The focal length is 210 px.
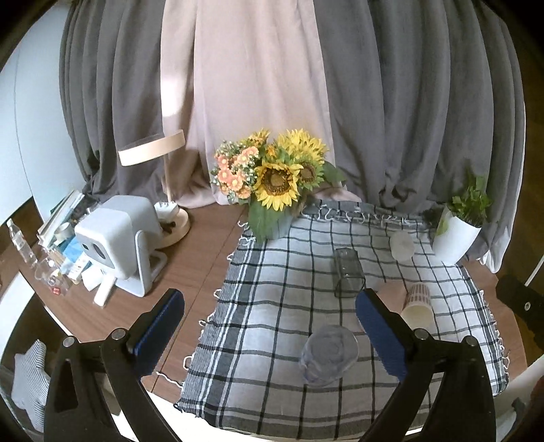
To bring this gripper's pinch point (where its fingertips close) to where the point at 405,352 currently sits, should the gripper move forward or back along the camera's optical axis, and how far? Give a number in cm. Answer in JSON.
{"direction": "back", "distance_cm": 7.4}

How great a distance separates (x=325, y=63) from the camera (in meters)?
0.428

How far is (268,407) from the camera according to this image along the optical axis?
9.17 inches

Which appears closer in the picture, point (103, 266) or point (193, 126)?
point (103, 266)

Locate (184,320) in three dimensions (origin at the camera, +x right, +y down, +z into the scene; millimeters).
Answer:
(-167, 174, 360)

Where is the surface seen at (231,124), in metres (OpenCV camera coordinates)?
(-0.102, -0.280, 0.493)

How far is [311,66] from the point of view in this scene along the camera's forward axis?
413mm

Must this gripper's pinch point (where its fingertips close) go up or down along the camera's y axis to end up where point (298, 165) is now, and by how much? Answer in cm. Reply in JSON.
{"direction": "up", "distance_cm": 14.8}

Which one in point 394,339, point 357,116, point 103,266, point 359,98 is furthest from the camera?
point 357,116

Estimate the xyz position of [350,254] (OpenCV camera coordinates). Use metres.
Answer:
(0.205, 0.059, 0.501)

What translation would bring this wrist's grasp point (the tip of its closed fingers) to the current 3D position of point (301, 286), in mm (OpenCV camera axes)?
(67, 82, 296)

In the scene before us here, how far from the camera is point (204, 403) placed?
231 mm

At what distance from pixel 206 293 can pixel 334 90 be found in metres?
0.607

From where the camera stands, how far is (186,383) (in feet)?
0.839

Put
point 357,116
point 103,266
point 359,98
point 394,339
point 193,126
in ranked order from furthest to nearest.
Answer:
point 193,126, point 357,116, point 359,98, point 103,266, point 394,339

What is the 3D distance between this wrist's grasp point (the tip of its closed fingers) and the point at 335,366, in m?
0.163

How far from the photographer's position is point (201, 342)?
32.0 cm

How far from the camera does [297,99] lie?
17.90 inches

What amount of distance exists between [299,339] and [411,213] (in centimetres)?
55.5

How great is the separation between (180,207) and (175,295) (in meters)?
0.662

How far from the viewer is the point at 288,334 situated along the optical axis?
33.9 cm

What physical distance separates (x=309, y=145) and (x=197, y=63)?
1.248ft

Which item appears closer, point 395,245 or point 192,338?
point 192,338

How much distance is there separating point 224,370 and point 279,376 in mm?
90

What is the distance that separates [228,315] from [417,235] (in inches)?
23.97

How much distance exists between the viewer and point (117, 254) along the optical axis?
11.96 inches

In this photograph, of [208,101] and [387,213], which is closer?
[208,101]
